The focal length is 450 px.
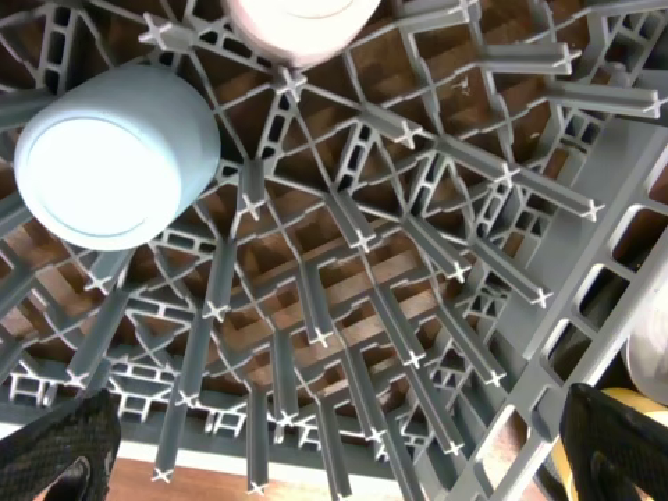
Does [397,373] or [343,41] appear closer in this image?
[343,41]

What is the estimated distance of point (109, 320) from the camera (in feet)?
0.84

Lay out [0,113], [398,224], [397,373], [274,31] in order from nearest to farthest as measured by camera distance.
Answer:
[274,31], [0,113], [398,224], [397,373]

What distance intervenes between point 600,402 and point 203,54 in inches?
9.49

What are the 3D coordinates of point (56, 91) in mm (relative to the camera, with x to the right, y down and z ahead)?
(-146, -84, 239)

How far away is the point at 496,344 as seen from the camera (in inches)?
13.17

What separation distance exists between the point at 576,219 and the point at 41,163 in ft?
0.94

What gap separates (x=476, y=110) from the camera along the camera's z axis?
28.1cm

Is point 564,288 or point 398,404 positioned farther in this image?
point 398,404

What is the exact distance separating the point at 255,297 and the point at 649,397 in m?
0.35

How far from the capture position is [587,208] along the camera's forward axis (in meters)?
0.22

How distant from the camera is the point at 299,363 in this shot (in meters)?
0.33

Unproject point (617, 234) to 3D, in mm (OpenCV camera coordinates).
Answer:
(168, -10, 262)

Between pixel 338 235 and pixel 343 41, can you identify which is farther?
pixel 338 235

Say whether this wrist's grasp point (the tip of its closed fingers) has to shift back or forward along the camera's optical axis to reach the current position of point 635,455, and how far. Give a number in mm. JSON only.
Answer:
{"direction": "back", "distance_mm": 24}

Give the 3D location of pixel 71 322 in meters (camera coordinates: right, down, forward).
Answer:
(-0.163, 0.045, 0.282)

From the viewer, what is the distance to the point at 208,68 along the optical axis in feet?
0.81

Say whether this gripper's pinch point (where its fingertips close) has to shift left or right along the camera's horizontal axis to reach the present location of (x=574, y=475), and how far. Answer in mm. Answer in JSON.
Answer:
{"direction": "right", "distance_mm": 48}

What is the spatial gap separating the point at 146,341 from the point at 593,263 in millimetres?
284

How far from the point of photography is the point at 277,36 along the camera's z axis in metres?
0.16

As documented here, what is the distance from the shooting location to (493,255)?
284 mm

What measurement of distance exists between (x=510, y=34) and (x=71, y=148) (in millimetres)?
245

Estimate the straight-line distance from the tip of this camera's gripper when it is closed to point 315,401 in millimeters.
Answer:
259

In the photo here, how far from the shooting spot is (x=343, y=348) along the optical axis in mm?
330

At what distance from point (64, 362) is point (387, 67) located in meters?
0.29

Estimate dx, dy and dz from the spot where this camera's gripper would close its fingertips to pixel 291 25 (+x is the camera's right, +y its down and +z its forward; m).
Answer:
(-0.016, -0.111, 0.060)

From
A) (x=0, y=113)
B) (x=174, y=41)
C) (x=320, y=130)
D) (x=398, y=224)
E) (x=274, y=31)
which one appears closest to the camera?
(x=274, y=31)
